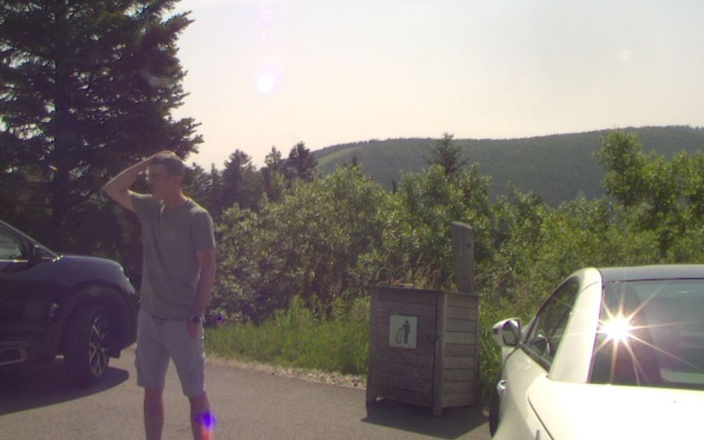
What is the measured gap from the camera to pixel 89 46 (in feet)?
45.5

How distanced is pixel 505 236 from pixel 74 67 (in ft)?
40.3

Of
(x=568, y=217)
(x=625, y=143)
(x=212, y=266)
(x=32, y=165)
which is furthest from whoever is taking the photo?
(x=568, y=217)

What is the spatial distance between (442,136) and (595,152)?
11.6m

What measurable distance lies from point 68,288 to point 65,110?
8.42 metres

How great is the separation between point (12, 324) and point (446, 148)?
23.5m

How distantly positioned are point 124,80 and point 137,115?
2.99m

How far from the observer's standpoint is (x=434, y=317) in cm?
608

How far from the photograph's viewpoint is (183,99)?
603 inches

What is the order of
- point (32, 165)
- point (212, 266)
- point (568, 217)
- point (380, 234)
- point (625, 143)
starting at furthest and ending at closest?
point (380, 234)
point (568, 217)
point (625, 143)
point (32, 165)
point (212, 266)

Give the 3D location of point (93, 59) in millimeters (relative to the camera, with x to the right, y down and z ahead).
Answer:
(-5122, -3088, 14376)

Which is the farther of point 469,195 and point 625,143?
point 469,195

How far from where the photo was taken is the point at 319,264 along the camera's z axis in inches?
904

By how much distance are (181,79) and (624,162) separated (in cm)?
965

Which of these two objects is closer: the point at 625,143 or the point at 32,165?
the point at 32,165

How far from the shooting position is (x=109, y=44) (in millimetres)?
14571

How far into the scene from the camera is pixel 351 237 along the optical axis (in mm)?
21868

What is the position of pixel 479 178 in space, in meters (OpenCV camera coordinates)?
(3.51, -1.14, 22.05)

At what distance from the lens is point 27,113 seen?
45.4 ft

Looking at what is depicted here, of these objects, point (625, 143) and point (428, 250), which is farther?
point (428, 250)

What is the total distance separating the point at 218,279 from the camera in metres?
4.02

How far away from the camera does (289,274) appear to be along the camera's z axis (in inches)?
806

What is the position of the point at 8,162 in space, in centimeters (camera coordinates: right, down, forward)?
(-693, -111, 1436)
